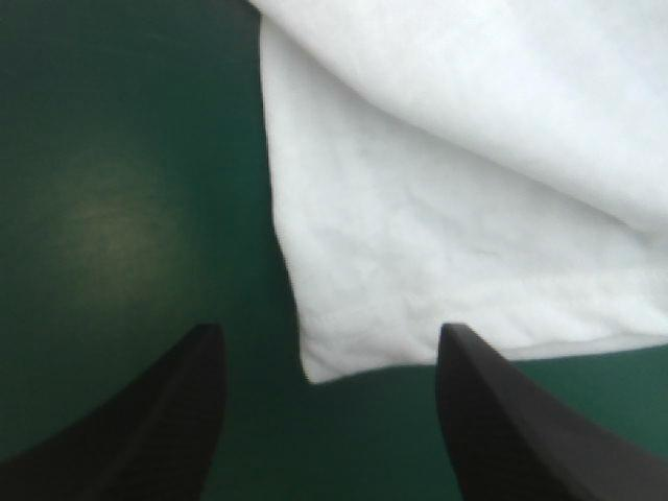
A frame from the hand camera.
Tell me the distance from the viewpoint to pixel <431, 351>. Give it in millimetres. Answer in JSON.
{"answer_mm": 152}
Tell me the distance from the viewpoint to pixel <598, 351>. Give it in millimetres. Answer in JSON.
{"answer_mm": 153}
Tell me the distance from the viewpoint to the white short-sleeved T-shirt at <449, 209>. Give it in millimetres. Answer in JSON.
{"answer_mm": 140}
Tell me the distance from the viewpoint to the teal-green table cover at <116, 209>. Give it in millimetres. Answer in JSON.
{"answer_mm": 139}
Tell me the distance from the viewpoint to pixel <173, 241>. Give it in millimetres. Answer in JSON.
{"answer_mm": 141}
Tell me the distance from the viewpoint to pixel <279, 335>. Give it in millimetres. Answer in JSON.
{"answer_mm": 151}
